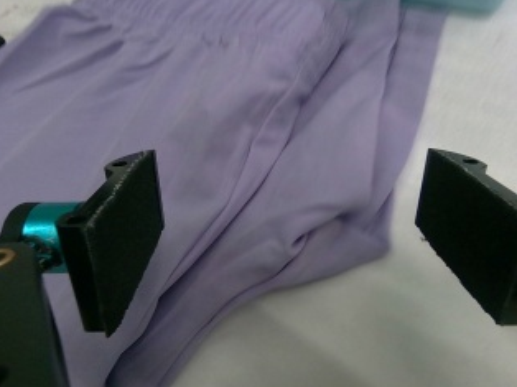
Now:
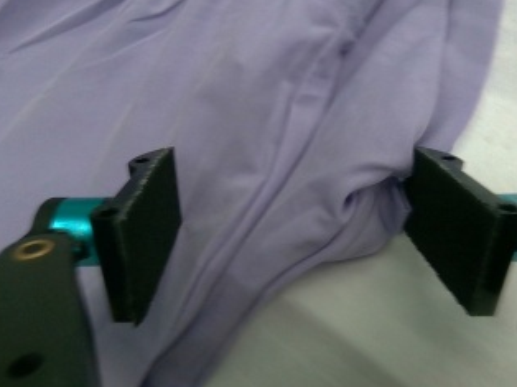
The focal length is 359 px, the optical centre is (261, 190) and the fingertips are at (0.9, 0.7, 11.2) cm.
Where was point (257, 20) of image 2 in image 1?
[228, 74]
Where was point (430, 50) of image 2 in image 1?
[370, 107]
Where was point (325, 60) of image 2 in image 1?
[281, 109]
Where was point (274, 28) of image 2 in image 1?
[238, 82]
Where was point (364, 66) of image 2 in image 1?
[317, 117]
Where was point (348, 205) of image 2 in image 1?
[298, 241]
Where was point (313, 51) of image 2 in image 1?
[271, 102]
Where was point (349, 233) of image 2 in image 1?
[300, 263]
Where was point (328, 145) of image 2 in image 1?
[285, 182]
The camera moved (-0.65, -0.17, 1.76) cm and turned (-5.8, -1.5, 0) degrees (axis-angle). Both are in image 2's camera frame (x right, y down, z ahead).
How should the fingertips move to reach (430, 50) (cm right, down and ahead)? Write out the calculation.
Match in image 1: (370, 107)
Lens distortion: small
Corrected for the turn = (370, 107) rotated by (5.8, 1.5, 0) degrees = (384, 67)
Disparity in x = 384 - 430 = -46 px
Pixels from centre = 384 - 261 = 123 px
Depth = (focal length × move right - pixels from centre × move ahead) / disparity = (359 × (-0.65) - 123 × 1.76) / (-46) = (-233.35 - 216.48) / (-46) = -449.83 / (-46) = 9.8 cm
Right of the camera = (x - centre x) × depth / focal length = (430 - 261) × 9.8 / 359 = 4.6 cm
Down from the camera = (y - centre y) × depth / focal length = (50 - 190) × 9.8 / 359 = -3.8 cm
From the fingertips = (right, down, depth) - fingertips = (4.6, -3.8, 9.8) - (0.9, 0.7, 11.2) = (3.7, -4.5, -1.4) cm
Would closing now pinch that exact spot? no
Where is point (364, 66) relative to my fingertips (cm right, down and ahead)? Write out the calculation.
Match in image 1: (317, 117)
Lens distortion: small
Corrected for the turn = (317, 117) rotated by (5.8, 1.5, 0) degrees = (328, 78)
Disparity in x = 328 - 364 = -36 px
Pixels from centre = 328 - 261 = 67 px
Depth = (focal length × move right - pixels from centre × move ahead) / disparity = (359 × (-0.65) - 67 × 1.76) / (-36) = (-233.35 - 117.92) / (-36) = -351.27 / (-36) = 9.8 cm
Right of the camera = (x - centre x) × depth / focal length = (364 - 261) × 9.8 / 359 = 2.8 cm
Down from the camera = (y - centre y) × depth / focal length = (66 - 190) × 9.8 / 359 = -3.4 cm
From the fingertips = (right, down, depth) - fingertips = (2.8, -3.4, 9.8) - (0.9, 0.7, 11.2) = (1.9, -4.1, -1.4) cm
Would closing now pinch that exact spot? no
